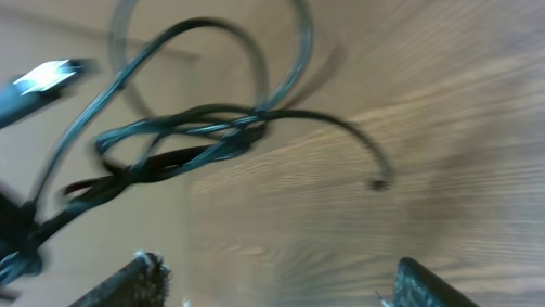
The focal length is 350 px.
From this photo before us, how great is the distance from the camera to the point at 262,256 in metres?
0.607

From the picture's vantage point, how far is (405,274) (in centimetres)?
8.8

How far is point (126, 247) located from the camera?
92.3cm

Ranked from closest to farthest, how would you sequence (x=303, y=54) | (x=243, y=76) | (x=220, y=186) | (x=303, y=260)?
(x=303, y=260), (x=303, y=54), (x=243, y=76), (x=220, y=186)

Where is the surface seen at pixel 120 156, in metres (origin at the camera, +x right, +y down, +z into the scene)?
(-0.405, 0.008, 0.954)

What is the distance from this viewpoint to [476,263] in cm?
28.6

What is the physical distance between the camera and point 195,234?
943 mm

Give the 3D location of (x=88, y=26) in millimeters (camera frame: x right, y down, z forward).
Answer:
(-472, -326, 905)

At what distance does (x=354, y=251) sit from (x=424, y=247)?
0.320ft

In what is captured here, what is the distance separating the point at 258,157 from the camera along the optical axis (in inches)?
25.76

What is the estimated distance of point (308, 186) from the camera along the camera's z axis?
0.505 m

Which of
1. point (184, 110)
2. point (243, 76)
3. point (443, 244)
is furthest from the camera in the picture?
point (184, 110)

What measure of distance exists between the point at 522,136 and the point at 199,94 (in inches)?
34.11

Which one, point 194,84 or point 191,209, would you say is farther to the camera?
point 194,84

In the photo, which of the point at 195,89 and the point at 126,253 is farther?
the point at 195,89

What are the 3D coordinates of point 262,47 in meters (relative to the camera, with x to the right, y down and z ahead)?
(-0.018, -0.205, 0.674)

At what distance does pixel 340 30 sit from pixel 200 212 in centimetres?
61.2

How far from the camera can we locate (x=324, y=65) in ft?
1.618

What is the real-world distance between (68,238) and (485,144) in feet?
2.984

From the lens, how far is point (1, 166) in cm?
82.8

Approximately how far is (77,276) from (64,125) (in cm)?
37.2

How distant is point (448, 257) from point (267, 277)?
1.130 ft

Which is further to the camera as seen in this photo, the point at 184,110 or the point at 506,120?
the point at 184,110
